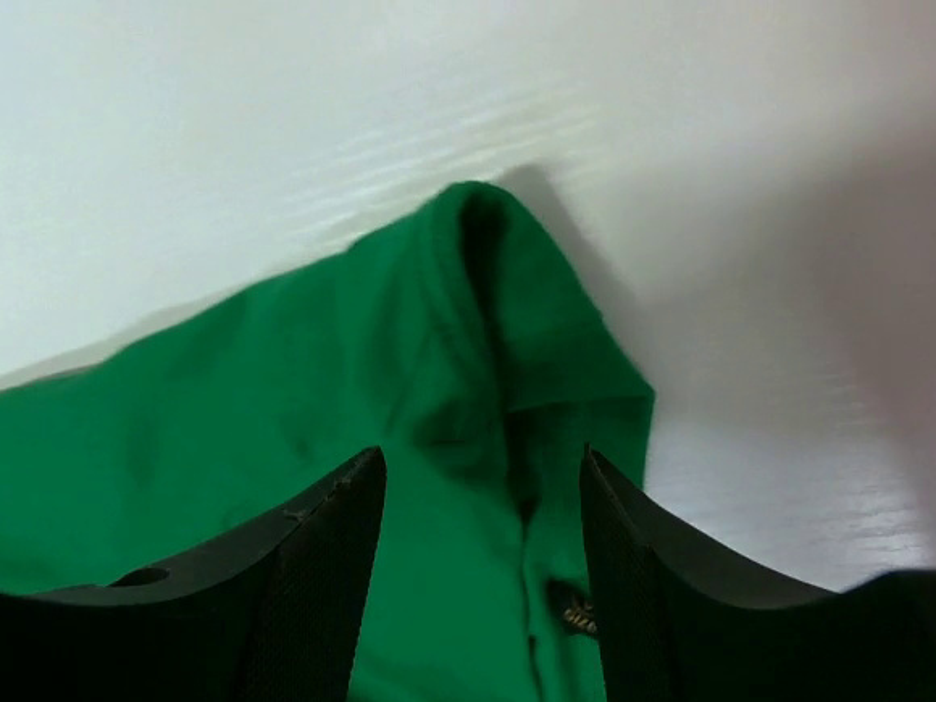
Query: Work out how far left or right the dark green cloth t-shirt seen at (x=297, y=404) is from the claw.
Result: Should be 0.055 meters to the left.
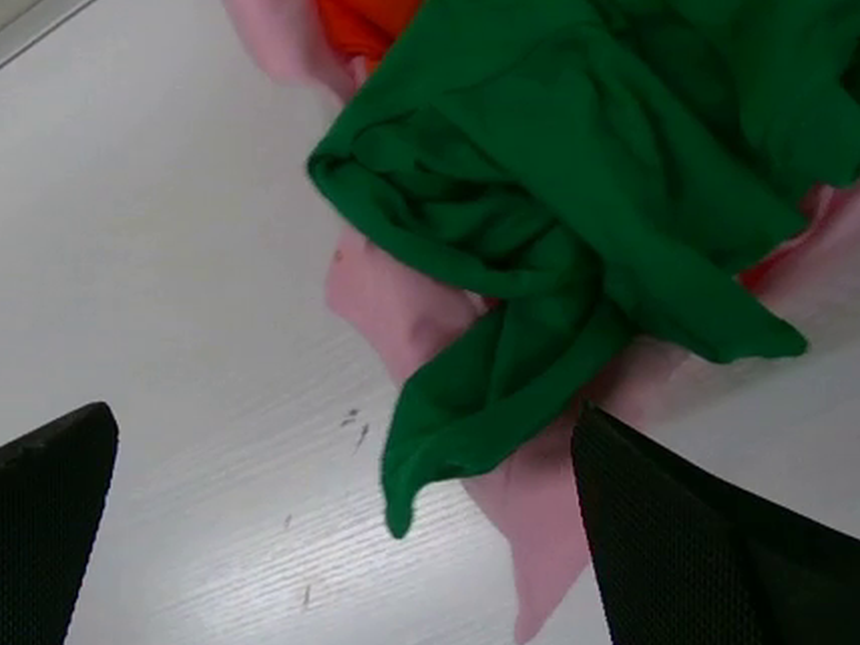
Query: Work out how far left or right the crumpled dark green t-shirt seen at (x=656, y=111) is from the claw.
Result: Should be 0.095 meters to the right.
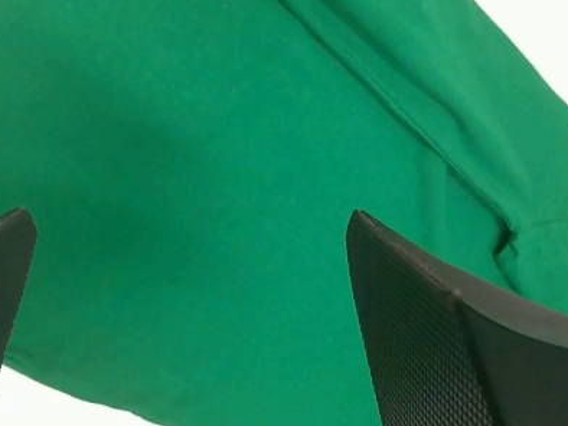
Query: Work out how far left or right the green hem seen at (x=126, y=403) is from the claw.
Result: Should be 0.037 meters to the left.
